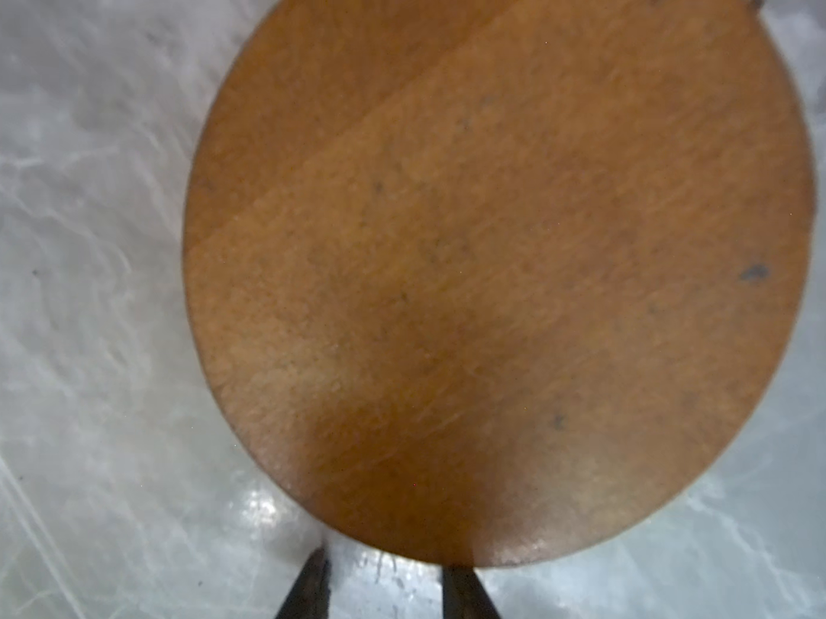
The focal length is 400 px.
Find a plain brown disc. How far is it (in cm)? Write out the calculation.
Position in the image: (496, 276)
Edge pixels: (186, 282), (803, 282)
Apparent size = 803 - 186 = 617 px
Real size ≈ 10.8 cm
Depth = focal length × real size / apparent size = 400 × 10.8 / 617 = 7.0 cm
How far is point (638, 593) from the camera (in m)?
0.094
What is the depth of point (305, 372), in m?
0.076
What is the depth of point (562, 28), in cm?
6.4
